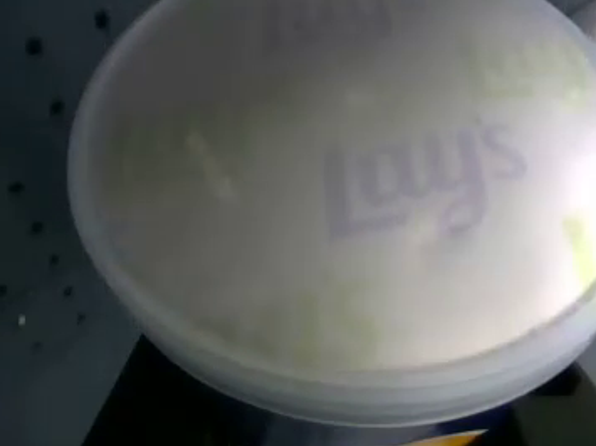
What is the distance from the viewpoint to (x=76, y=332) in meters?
0.294

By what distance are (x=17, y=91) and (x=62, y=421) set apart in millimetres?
158

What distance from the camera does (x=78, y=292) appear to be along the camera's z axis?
0.927 feet

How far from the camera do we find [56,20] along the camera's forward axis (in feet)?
0.663

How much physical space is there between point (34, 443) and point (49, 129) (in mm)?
150

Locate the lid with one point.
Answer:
[363, 191]

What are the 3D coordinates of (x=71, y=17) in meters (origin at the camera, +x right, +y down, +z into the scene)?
(-0.084, -0.076, 0.205)

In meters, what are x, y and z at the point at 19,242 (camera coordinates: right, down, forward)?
(-0.126, 0.009, 0.245)

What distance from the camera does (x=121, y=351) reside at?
0.948 feet

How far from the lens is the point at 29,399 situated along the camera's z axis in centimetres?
27.1

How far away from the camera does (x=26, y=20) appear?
0.643 ft

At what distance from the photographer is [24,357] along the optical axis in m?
0.278

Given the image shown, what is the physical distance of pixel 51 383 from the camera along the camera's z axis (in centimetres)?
27.7
